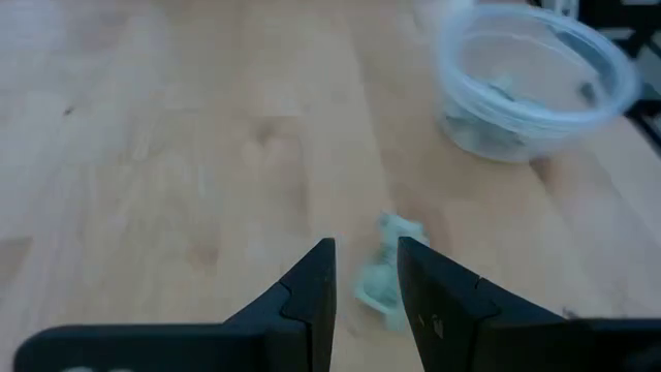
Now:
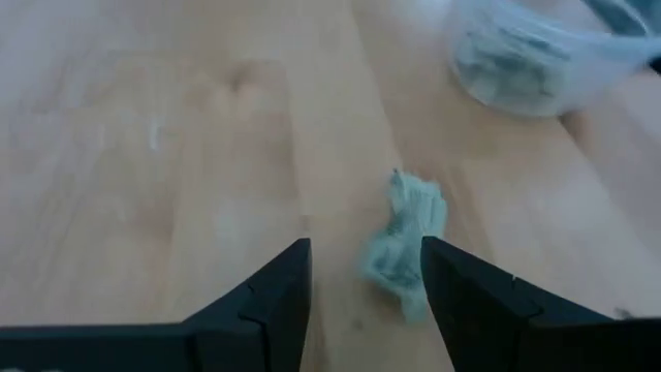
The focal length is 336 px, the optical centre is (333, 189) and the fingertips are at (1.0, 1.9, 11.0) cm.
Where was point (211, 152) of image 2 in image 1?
[243, 195]
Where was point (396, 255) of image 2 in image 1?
[382, 281]
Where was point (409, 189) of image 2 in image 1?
[397, 228]
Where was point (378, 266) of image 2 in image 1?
[367, 290]
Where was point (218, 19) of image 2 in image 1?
[248, 78]
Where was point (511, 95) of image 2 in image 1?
[491, 145]
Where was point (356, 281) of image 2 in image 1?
[350, 301]
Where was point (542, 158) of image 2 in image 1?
[512, 200]
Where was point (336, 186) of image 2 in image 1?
[339, 224]
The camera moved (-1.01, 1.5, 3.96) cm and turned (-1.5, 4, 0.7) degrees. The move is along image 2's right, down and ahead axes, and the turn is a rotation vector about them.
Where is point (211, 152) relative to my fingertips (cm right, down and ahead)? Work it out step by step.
Match in image 1: (243, 195)
Lens distortion: small
With the camera's turn undone = (243, 195) rotated by (1.5, -4, -0.7) degrees = (217, 188)
Shift in y = 188 - 152 = 36 px
Pixels from centre = 188 - 189 = -1 px
Depth = (focal length · move down - pixels from centre · move ahead) / shift = (336 · 1.5 - (-1) · 3.96) / 36 = (504 - (-3.96)) / 36 = 507.96 / 36 = 14.1 cm
Right of the camera = (x - centre x) · depth / focal length = (211 - 333) · 14.1 / 336 = -5.1 cm
Down from the camera = (y - centre y) · depth / focal length = (152 - 189) · 14.1 / 336 = -1.6 cm
Offset = (right, down, depth) - fingertips = (-5.1, -1.6, 14.1) - (1.0, 1.9, 11.0) = (-6.1, -3.5, 3.1) cm
Is that point where the fingertips would close? no
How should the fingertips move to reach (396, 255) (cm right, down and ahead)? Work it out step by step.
Match in image 1: (382, 281)
Lens distortion: small
With the camera's turn undone = (382, 281) rotated by (1.5, -4, -0.7) degrees = (359, 270)
Shift in x = 359 - 396 = -37 px
Pixels from centre = 359 - 333 = 26 px
Depth = (focal length · move right - pixels from centre · move ahead) / shift = (336 · (-1.01) - 26 · 3.96) / (-37) = (-339.36 - 102.96) / (-37) = -442.32 / (-37) = 12.0 cm
Right of the camera = (x - centre x) · depth / focal length = (396 - 333) · 12.0 / 336 = 2.2 cm
Down from the camera = (y - centre y) · depth / focal length = (255 - 189) · 12.0 / 336 = 2.4 cm
Offset = (right, down, depth) - fingertips = (2.2, 2.4, 12.0) - (1.0, 1.9, 11.0) = (1.2, 0.5, 1.0) cm
Is that point where the fingertips would close? maybe
